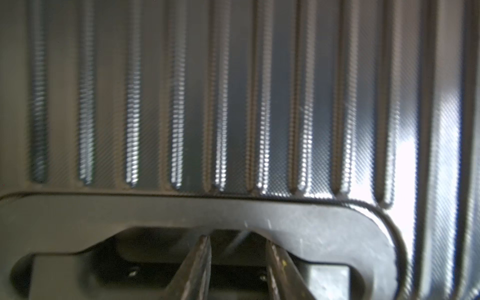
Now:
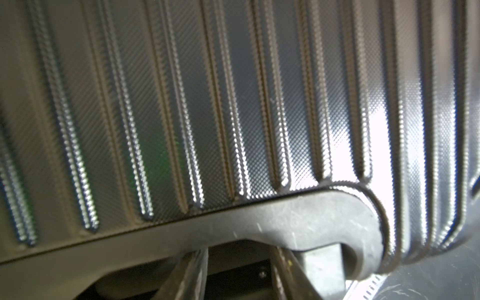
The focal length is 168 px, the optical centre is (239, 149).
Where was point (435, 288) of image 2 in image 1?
out of view
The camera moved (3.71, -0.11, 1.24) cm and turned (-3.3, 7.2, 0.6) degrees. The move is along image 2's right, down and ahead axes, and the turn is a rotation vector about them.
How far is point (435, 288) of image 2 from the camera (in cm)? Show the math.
Match in image 1: out of view, so can't triangulate
Depth: about 39.8 cm
